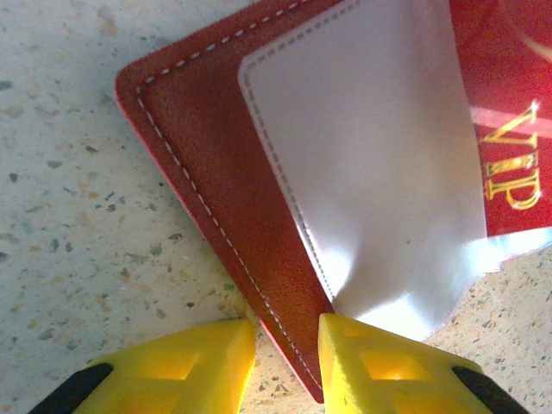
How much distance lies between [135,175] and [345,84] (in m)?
0.05

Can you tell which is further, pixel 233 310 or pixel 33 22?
pixel 233 310

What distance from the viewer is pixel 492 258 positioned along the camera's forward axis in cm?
10.9

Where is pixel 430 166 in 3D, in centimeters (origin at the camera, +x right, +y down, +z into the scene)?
(4.1, -1.1, 8.8)

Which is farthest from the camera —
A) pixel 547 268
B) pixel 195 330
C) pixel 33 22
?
pixel 547 268

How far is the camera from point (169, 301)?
79 millimetres

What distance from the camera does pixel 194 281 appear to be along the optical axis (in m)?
0.08

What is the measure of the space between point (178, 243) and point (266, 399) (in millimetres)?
59

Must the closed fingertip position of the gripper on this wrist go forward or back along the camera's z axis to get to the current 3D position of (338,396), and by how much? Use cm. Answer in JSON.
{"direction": "back", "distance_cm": 2.7}

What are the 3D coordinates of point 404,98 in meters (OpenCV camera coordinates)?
(0.031, -0.026, 0.080)

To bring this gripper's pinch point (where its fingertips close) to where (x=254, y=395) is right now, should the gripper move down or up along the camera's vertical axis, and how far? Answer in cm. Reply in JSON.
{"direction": "down", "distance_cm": 2.1}

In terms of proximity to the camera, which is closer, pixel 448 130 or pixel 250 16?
pixel 250 16

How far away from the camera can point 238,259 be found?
0.08 m

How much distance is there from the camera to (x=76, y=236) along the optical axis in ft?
0.22

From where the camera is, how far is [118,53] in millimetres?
61

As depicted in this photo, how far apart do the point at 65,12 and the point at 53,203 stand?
0.03 m

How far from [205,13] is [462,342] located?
0.456 feet

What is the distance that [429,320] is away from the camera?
4.15 inches

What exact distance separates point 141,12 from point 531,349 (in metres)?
0.19

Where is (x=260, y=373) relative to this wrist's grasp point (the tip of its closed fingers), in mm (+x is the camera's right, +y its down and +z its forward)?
(-6, 14, 3)

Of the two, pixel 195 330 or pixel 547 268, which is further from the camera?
pixel 547 268

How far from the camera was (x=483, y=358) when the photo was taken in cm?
13.6

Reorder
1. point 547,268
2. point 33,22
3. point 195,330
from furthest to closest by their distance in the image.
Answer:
1. point 547,268
2. point 195,330
3. point 33,22

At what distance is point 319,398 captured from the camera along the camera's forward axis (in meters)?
0.10

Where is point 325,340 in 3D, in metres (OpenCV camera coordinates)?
(0.012, 0.032, 0.079)

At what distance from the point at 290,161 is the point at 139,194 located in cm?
3.3

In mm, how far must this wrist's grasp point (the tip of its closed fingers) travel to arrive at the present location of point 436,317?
52
